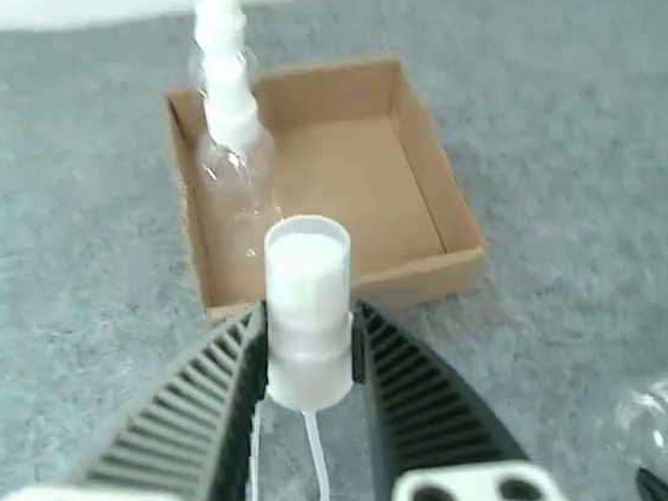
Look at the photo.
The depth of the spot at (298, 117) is 39.5 centimeters.
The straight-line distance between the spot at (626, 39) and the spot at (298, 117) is 31.5 centimeters.
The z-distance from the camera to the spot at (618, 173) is 40.4 centimeters.
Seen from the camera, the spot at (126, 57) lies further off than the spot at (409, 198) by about 6.7 centimeters.
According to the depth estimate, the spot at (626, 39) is 48.3 centimeters from the camera.
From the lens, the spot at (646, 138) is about 42.4 centimeters away.
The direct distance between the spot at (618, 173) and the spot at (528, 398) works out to 19.7 centimeters.
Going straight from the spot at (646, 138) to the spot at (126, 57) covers 42.2 centimeters.
